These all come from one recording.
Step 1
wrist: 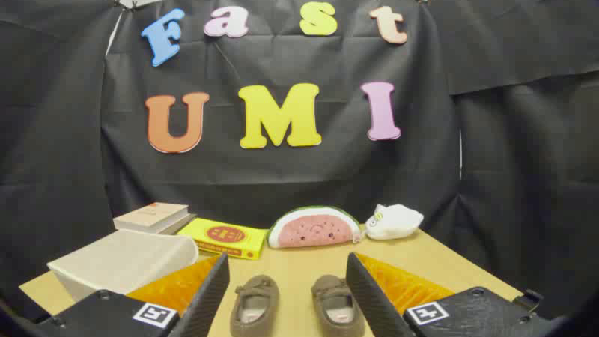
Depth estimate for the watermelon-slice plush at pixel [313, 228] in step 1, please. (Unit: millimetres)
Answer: The distance between the lens and the watermelon-slice plush at pixel [313, 228] in step 1 is 734mm.
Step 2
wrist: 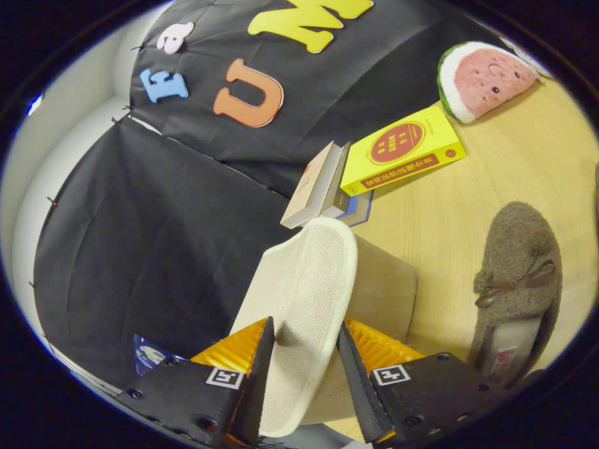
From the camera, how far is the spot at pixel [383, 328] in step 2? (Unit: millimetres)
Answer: The spot at pixel [383, 328] in step 2 appears at a camera distance of 157mm.
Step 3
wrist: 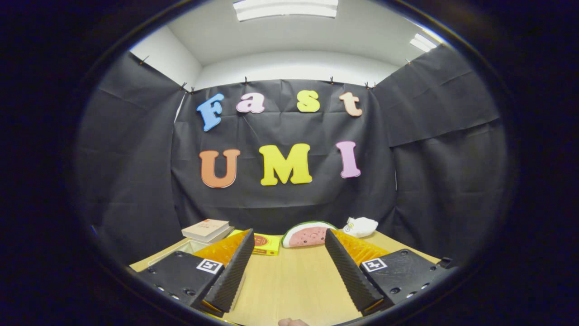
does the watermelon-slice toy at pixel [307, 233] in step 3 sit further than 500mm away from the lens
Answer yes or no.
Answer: Yes
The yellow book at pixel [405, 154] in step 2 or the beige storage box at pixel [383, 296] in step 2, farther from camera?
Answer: Of the two, the yellow book at pixel [405, 154] in step 2 and the beige storage box at pixel [383, 296] in step 2, the farther is the yellow book.
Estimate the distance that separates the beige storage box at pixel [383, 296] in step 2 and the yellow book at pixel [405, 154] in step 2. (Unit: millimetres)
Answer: Going straight from the beige storage box at pixel [383, 296] in step 2 to the yellow book at pixel [405, 154] in step 2 covers 285mm.
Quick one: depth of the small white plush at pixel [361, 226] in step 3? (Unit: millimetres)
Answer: Measured from the camera, the small white plush at pixel [361, 226] in step 3 is 630mm away.
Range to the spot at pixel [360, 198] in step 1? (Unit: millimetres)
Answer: The distance between the lens and the spot at pixel [360, 198] in step 1 is 1063mm.
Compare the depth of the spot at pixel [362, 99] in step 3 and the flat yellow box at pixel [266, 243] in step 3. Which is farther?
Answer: Between the spot at pixel [362, 99] in step 3 and the flat yellow box at pixel [266, 243] in step 3, the object deeper in the scene is the spot at pixel [362, 99] in step 3.
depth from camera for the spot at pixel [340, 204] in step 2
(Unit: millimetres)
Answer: The spot at pixel [340, 204] in step 2 is at a depth of 440mm.
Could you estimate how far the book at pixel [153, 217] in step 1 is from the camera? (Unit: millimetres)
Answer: The camera's distance to the book at pixel [153, 217] in step 1 comes out to 675mm.
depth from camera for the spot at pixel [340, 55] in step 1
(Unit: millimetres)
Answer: The depth of the spot at pixel [340, 55] in step 1 is 991mm.
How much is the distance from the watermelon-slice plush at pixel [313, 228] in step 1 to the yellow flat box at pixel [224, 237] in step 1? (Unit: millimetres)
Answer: The straight-line distance between the watermelon-slice plush at pixel [313, 228] in step 1 and the yellow flat box at pixel [224, 237] in step 1 is 279mm.
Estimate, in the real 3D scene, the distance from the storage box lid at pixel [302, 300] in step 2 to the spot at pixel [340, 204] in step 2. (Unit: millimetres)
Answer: The real-world distance between the storage box lid at pixel [302, 300] in step 2 and the spot at pixel [340, 204] in step 2 is approximately 336mm.
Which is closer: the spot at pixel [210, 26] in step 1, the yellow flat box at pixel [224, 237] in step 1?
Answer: Between the spot at pixel [210, 26] in step 1 and the yellow flat box at pixel [224, 237] in step 1, the one that comes first in depth is the yellow flat box at pixel [224, 237] in step 1.
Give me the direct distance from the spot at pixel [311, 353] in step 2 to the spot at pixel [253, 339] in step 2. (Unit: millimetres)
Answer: Straight-line distance, the spot at pixel [311, 353] in step 2 to the spot at pixel [253, 339] in step 2: 37mm.
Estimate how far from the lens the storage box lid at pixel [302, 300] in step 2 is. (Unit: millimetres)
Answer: The storage box lid at pixel [302, 300] in step 2 sits 133mm from the camera.
